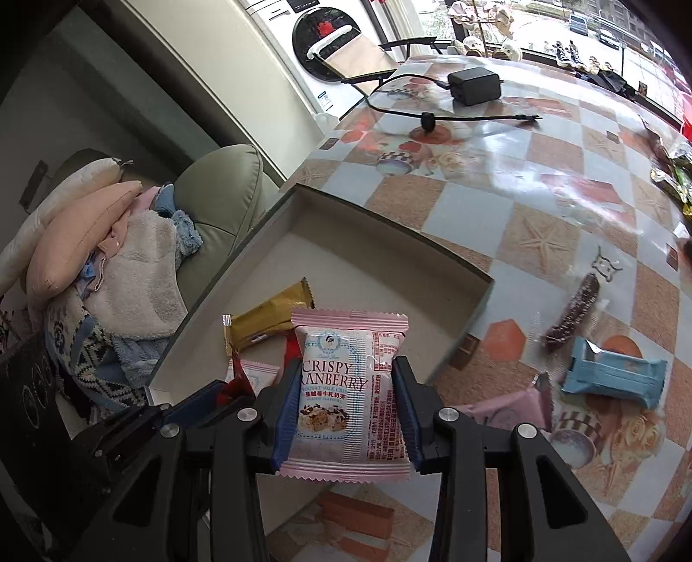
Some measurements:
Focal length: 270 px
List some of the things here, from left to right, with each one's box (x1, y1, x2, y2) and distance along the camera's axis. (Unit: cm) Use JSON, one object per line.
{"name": "beige towel", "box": [84, 211, 187, 339], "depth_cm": 44.0}
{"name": "shallow cardboard box", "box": [149, 185, 493, 533], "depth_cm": 22.5}
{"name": "gold snack wrapper", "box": [222, 278, 314, 357], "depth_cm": 21.0}
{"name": "pink snack wrapper", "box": [225, 358, 280, 396], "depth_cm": 19.8}
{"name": "pink snack wrapper", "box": [454, 377, 552, 431], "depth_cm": 12.2}

